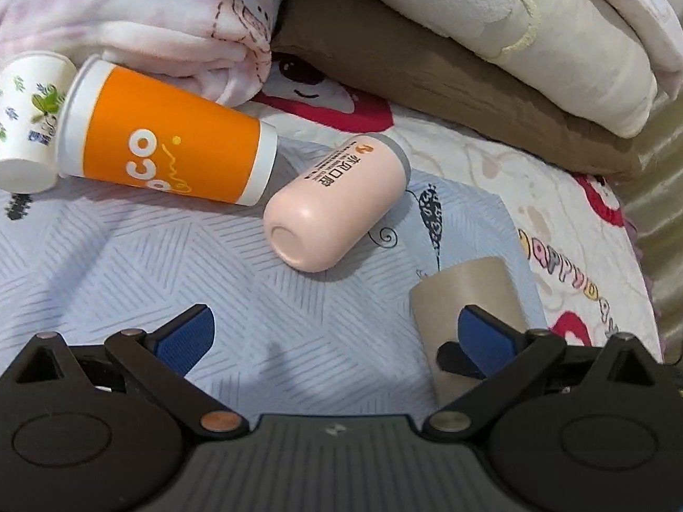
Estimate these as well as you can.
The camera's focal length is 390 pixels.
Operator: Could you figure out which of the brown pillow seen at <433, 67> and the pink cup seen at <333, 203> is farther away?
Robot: brown pillow
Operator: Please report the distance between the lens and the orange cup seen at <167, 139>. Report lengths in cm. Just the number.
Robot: 20.8
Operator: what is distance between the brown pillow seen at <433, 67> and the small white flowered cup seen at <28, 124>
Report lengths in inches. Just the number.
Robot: 15.2
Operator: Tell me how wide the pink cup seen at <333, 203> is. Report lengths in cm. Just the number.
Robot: 5.7
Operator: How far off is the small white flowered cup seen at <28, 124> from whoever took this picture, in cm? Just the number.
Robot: 17.9
